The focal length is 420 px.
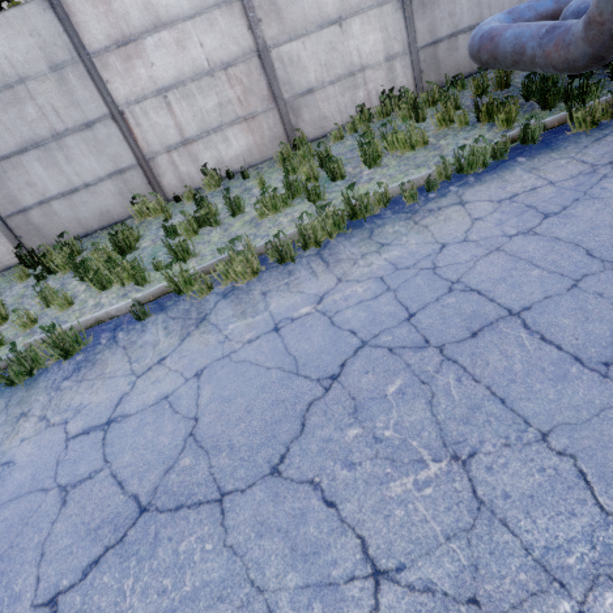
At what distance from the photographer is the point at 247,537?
2684 millimetres

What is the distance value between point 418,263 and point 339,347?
4.28 ft

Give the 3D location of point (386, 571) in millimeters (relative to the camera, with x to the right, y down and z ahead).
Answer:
(420, 1395, 2318)

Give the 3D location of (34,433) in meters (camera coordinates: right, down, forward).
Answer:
(-2.63, 1.21, 4.09)

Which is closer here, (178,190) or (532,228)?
(532,228)

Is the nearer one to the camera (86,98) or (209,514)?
(209,514)

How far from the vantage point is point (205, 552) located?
8.85 feet

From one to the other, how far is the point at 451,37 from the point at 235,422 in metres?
8.69

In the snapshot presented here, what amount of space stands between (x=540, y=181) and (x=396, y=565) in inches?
170

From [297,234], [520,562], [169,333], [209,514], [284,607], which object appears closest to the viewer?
[520,562]

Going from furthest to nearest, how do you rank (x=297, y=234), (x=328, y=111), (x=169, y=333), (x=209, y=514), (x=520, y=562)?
(x=328, y=111)
(x=297, y=234)
(x=169, y=333)
(x=209, y=514)
(x=520, y=562)

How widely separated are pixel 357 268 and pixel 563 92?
448 cm

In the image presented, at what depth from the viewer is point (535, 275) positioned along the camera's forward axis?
3.64m

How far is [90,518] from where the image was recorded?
3153 mm

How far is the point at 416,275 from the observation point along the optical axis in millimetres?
4145

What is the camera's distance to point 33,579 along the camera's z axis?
2919 millimetres

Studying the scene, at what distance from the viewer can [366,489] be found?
2683 millimetres

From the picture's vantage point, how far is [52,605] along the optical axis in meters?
2.74

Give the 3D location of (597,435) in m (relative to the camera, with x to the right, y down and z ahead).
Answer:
(1.69, 0.74, 2.50)

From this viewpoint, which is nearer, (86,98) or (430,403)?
(430,403)

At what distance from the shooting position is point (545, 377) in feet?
9.46

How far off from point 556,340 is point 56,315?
6.10 metres

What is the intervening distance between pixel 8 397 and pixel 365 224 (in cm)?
460
